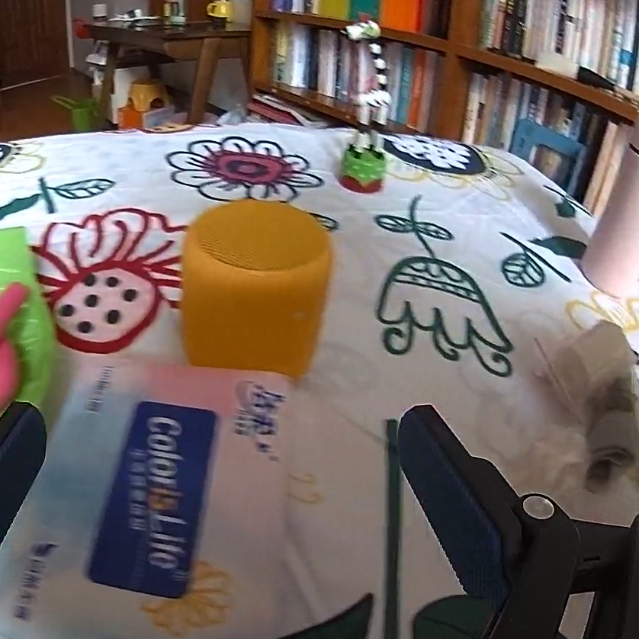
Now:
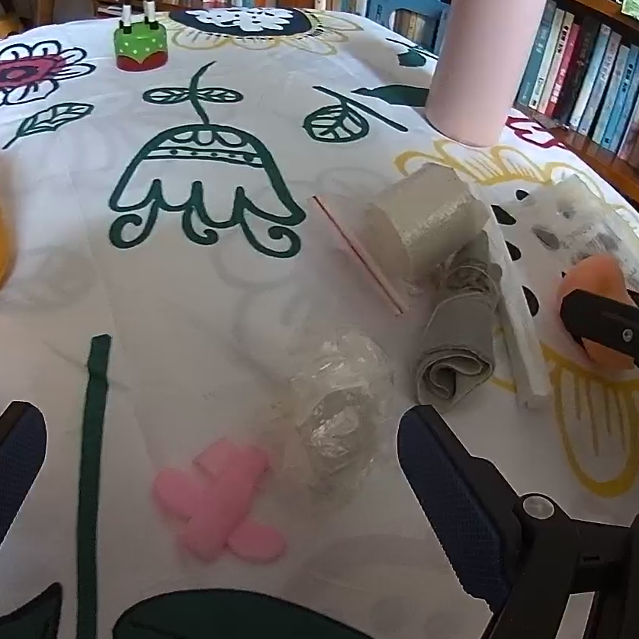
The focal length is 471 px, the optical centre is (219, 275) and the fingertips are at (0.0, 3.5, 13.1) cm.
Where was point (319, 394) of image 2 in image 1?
[549, 474]
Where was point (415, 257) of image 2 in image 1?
[592, 387]
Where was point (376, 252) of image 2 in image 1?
[568, 382]
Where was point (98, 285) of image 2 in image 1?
[381, 381]
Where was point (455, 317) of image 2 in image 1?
[615, 428]
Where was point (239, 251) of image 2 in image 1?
[474, 368]
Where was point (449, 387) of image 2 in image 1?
[604, 475]
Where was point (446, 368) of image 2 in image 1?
[606, 461]
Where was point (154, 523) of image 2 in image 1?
[439, 552]
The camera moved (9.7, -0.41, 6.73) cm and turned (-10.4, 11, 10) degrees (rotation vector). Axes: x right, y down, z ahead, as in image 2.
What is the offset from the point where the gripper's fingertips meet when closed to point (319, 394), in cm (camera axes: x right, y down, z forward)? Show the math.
Match in image 1: (549, 474)
Lens distortion: too large to triangulate
Depth: about 11.9 cm
Right of the camera = (x - centre x) * depth / focal length = (319 - 219) * 11.9 / 471 = 2.5 cm
Down from the camera = (y - centre y) * depth / focal length = (394 - 275) * 11.9 / 471 = 3.0 cm
Offset = (right, down, depth) - fingertips = (2.5, 3.0, 11.9) - (0.0, 3.5, 13.1) = (2.5, -0.5, -1.2) cm
Is that point where the fingertips would close? maybe
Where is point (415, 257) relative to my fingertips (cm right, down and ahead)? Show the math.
Match in image 1: (592, 387)
Lens distortion: too large to triangulate
Depth: about 17.2 cm
Right of the camera: about 7.6 cm
Down from the camera: about -0.7 cm
Offset = (right, down, depth) - fingertips = (7.6, -0.7, 17.2) - (0.0, 3.5, 13.1) = (7.6, -4.2, 4.1) cm
Is that point where the fingertips would close? no
